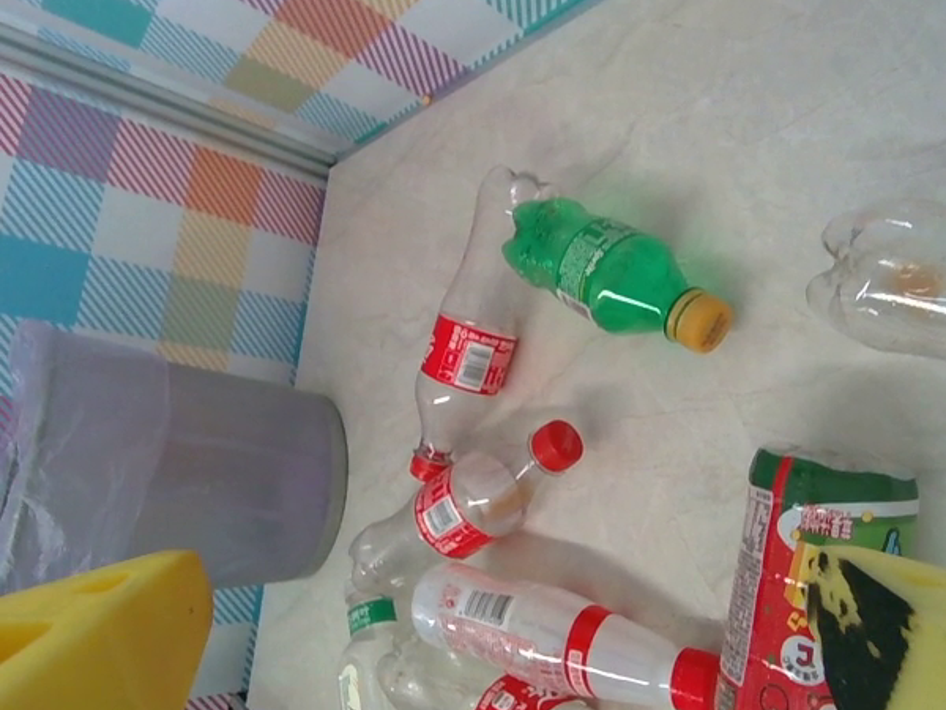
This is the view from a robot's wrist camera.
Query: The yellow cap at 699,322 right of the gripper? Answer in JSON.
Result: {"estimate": true}
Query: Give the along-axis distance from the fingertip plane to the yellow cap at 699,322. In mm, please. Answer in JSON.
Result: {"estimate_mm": 222}
